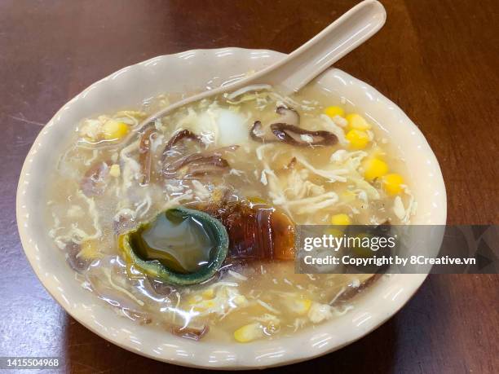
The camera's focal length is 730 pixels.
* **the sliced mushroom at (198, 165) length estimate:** 3 centimeters.
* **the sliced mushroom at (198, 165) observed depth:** 30 centimeters.
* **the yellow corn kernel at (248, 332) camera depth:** 25 centimeters.
